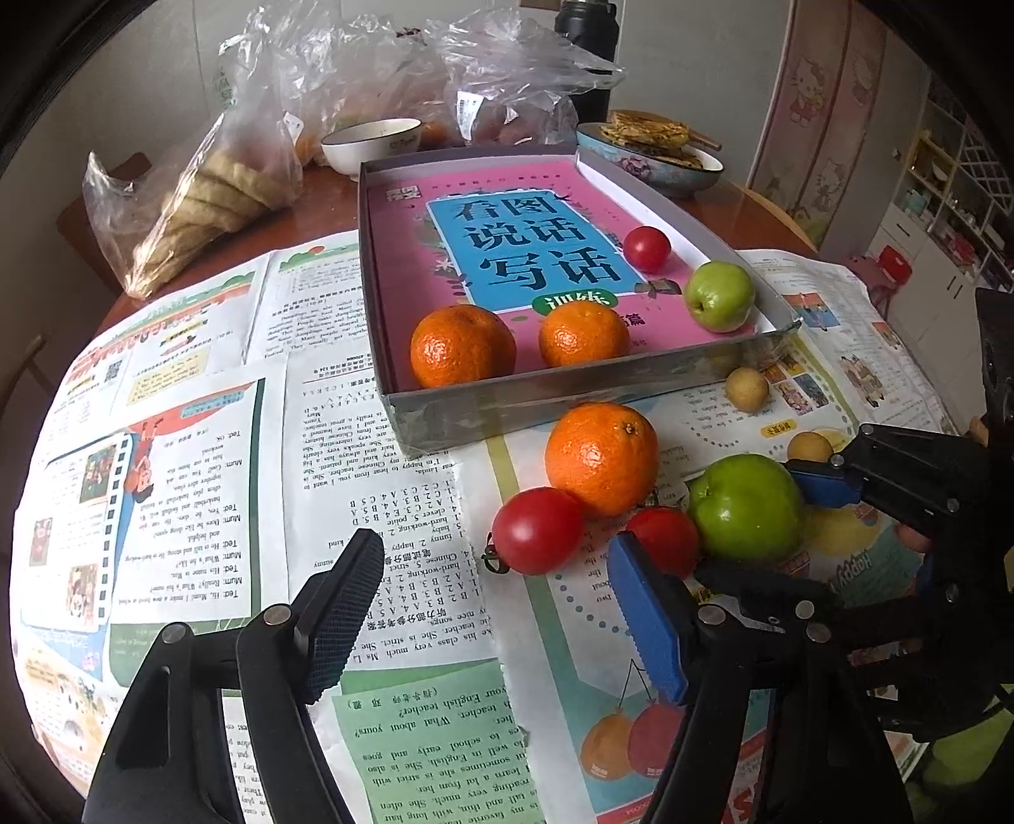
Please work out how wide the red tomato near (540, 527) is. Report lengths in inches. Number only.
1.2
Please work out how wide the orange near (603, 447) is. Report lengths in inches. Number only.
1.6
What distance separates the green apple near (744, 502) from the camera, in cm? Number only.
11.5
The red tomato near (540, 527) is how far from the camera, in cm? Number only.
12.0
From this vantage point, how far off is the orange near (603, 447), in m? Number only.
0.123
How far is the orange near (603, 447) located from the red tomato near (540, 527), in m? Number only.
0.033
